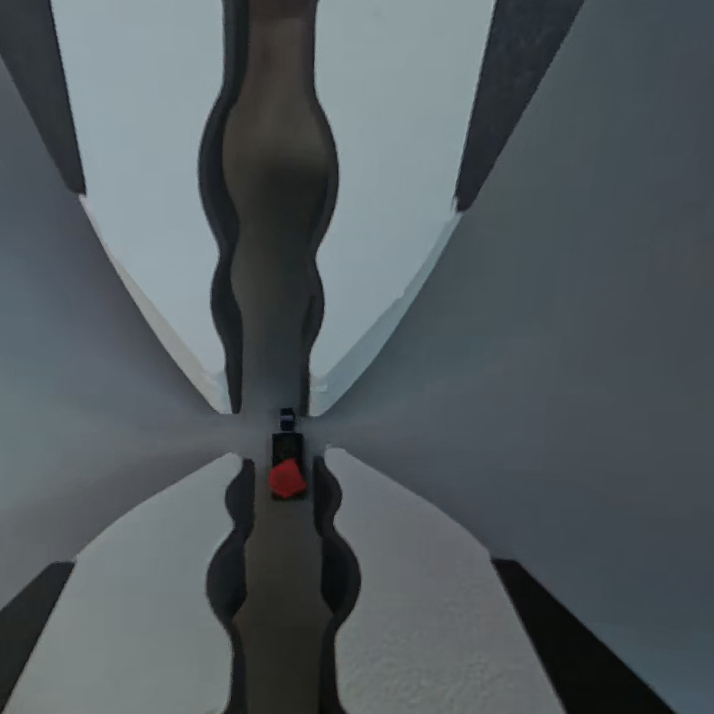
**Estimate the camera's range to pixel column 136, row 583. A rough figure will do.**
0.08 meters

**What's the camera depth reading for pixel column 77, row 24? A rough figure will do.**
0.10 meters

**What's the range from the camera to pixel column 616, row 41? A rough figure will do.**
0.20 meters

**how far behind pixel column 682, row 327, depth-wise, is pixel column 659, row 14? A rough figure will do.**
0.04 meters

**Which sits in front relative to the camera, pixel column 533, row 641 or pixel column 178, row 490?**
Pixel column 533, row 641

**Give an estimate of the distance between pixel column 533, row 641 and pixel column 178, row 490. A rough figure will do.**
0.06 meters

